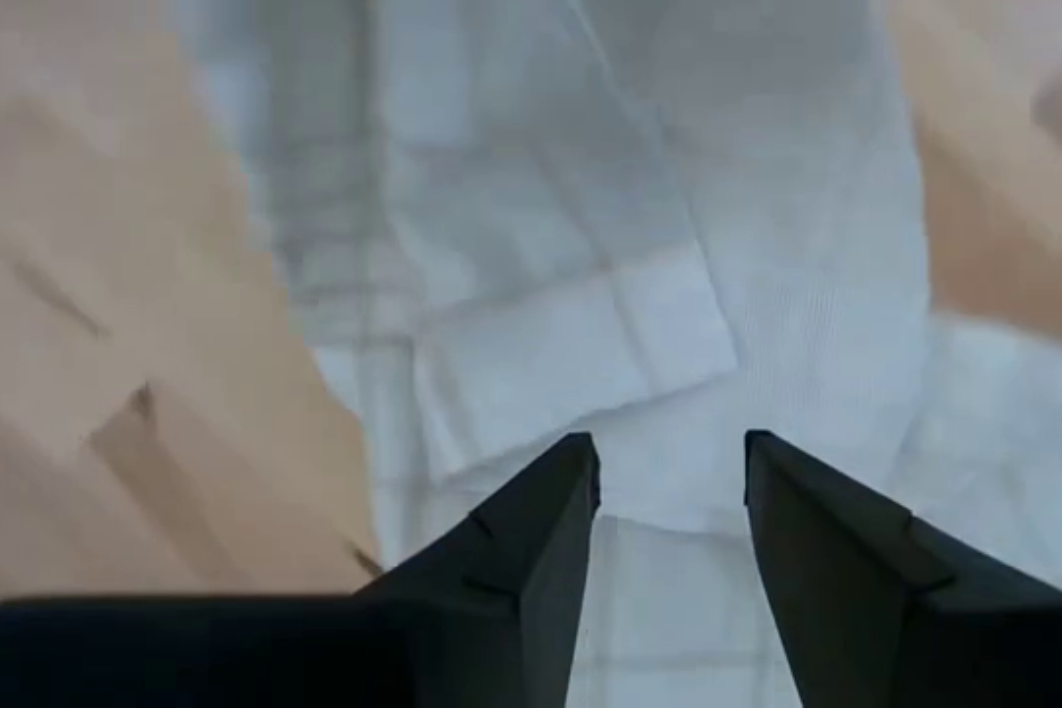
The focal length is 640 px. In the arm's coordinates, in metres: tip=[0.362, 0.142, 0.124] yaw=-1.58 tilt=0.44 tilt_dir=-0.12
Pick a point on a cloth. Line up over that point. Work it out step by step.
Cloth: pixel (638, 258)
Spot straight below the gripper: (625, 429)
Offset right in the image ≈ 0.005 m
Offset up in the image ≈ 0.065 m
Image right, in the arm's axes = (cos(yaw), sin(yaw)) = (cos(-1.58), sin(-1.58)) = (-0.009, -1.000)
Image up, in the arm's axes = (-sin(yaw), cos(yaw)) = (1.000, -0.009)
Move = offset right × image right + offset up × image up = 0.005 × (-0.009, -1.000) + 0.065 × (1.000, -0.009) = (0.065, -0.006) m
Target = tip + move = (0.362, 0.142) + (0.065, -0.006) = (0.427, 0.136) m
Distance to move = √(0.065² + (-0.006)²) = 0.065 m
Lined up already (within 0.02 m)? 0.065 ≥ 0.02, so no
